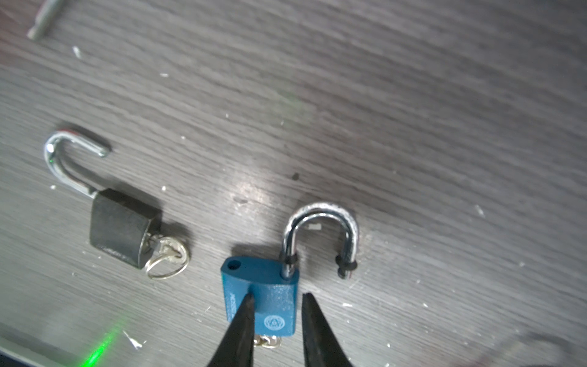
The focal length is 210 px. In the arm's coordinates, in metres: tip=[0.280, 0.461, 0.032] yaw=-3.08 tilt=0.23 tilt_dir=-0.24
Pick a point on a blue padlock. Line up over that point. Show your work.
Blue padlock: at (267, 278)
Going straight down, the gripper lands at: (279, 302)
Offset right in the image ≈ -0.005 m
Offset up in the image ≈ 0.009 m
Image right, in the arm's axes = (cos(yaw), sin(yaw)) = (cos(-3.08), sin(-3.08)) = (-0.998, -0.062)
Image up, in the arm's axes = (-sin(yaw), cos(yaw)) = (0.062, -0.998)
Move = offset right × image right + offset up × image up = -0.005 × (-0.998, -0.062) + 0.009 × (0.062, -0.998) = (0.006, -0.009) m
Goal = tip + move = (0.280, 0.461) + (0.006, -0.009) = (0.286, 0.452) m
Distance to move = √(0.006² + (-0.009)²) = 0.011 m
Lined up to begin with (within 0.02 m)? 0.011 < 0.02, so yes
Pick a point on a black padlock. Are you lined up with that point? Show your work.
Black padlock: at (125, 227)
Going straight down, the gripper lands at: (279, 302)
Offset right in the image ≈ -0.073 m
Offset up in the image ≈ 0.029 m
Image right, in the arm's axes = (cos(yaw), sin(yaw)) = (cos(-3.08), sin(-3.08)) = (-0.998, -0.062)
Image up, in the arm's axes = (-sin(yaw), cos(yaw)) = (0.062, -0.998)
Move = offset right × image right + offset up × image up = -0.073 × (-0.998, -0.062) + 0.029 × (0.062, -0.998) = (0.075, -0.024) m
Goal = tip + move = (0.280, 0.461) + (0.075, -0.024) = (0.355, 0.437) m
Distance to move = √(0.075² + (-0.024)²) = 0.079 m
Lined up (within 0.02 m)? 0.079 ≥ 0.02, so no
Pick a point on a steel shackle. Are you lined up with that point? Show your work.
Steel shackle: at (321, 209)
Going straight down, the gripper lands at: (279, 302)
Offset right in the image ≈ 0.016 m
Offset up in the image ≈ 0.041 m
Image right, in the arm's axes = (cos(yaw), sin(yaw)) = (cos(-3.08), sin(-3.08)) = (-0.998, -0.062)
Image up, in the arm's axes = (-sin(yaw), cos(yaw)) = (0.062, -0.998)
Move = offset right × image right + offset up × image up = 0.016 × (-0.998, -0.062) + 0.041 × (0.062, -0.998) = (-0.013, -0.042) m
Goal = tip + move = (0.280, 0.461) + (-0.013, -0.042) = (0.267, 0.419) m
Distance to move = √((-0.013)² + (-0.042)²) = 0.044 m
Lined up (within 0.02 m)? 0.044 ≥ 0.02, so no
